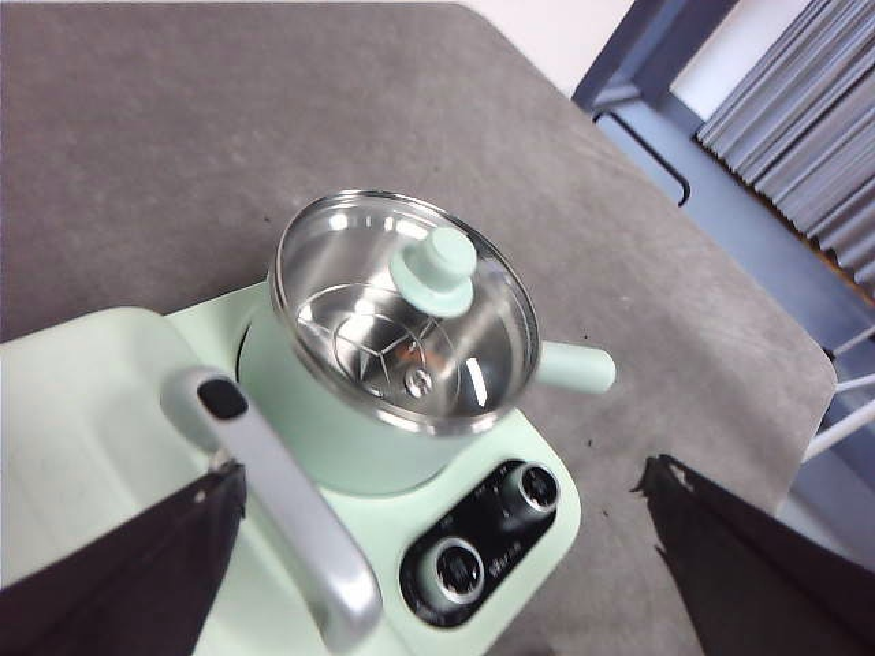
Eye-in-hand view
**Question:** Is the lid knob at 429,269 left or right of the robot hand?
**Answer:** Hmm, left.

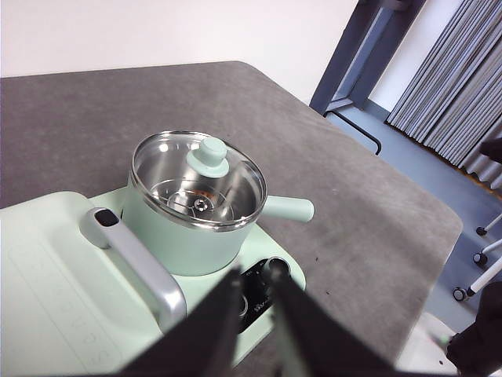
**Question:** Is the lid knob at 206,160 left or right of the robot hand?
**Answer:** Hmm, left.

